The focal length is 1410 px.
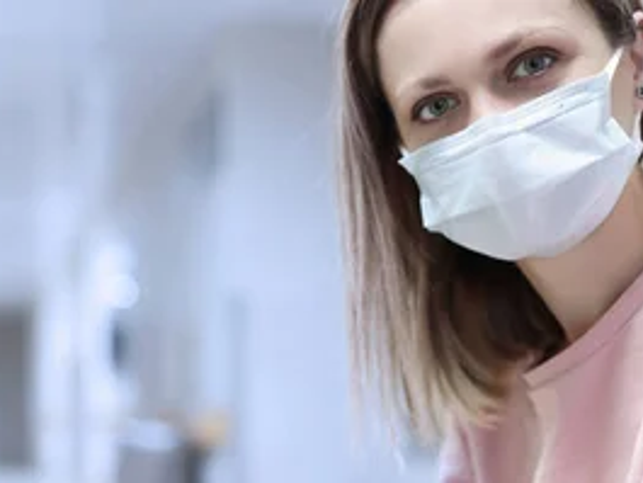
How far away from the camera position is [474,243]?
963 mm

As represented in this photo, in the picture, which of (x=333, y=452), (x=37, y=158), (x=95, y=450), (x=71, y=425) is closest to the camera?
(x=333, y=452)

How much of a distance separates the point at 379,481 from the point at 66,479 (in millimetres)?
7070

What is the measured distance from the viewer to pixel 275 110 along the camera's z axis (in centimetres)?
404

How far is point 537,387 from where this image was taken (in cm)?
100

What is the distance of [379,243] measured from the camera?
1.04 meters

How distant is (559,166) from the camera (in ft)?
2.99

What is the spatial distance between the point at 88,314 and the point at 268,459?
500cm

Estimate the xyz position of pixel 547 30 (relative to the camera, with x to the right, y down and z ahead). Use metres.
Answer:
(0.14, -0.13, 0.89)

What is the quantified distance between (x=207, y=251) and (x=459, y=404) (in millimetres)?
3772

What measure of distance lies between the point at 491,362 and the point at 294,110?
302 centimetres

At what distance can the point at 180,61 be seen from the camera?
14.7 ft

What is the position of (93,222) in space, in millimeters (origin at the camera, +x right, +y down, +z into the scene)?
(-1306, -111, 8010)

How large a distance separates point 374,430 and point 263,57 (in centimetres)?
298

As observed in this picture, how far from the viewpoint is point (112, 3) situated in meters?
3.75

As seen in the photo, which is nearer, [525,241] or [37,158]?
[525,241]

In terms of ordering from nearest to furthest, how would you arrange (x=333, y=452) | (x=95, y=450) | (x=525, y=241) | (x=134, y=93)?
(x=525, y=241) < (x=333, y=452) < (x=134, y=93) < (x=95, y=450)

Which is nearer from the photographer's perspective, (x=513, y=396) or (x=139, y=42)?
(x=513, y=396)

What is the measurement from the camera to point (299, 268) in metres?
4.00

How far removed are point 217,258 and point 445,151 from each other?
11.8 feet

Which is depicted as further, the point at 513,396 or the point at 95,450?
the point at 95,450

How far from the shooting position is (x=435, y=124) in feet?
3.07

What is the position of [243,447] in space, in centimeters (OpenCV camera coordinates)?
(-23, 60, 410)
